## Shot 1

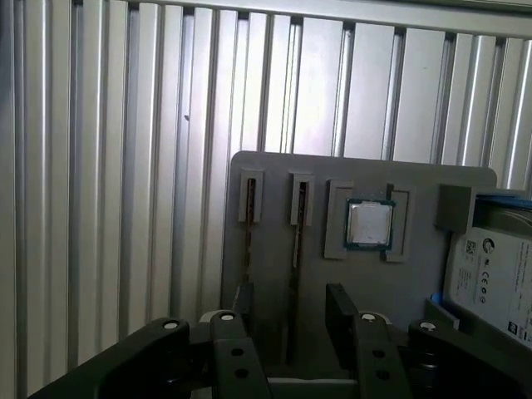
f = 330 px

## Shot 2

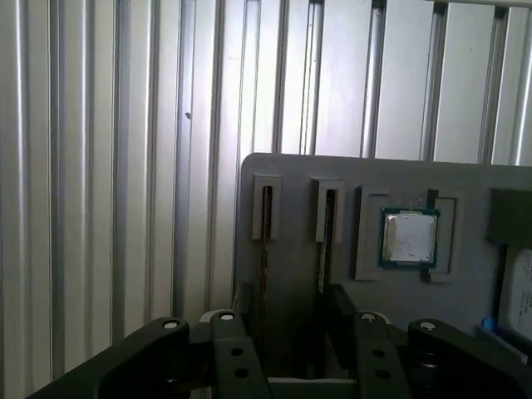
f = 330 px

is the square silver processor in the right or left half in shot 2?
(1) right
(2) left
1
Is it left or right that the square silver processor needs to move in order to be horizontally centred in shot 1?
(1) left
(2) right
1
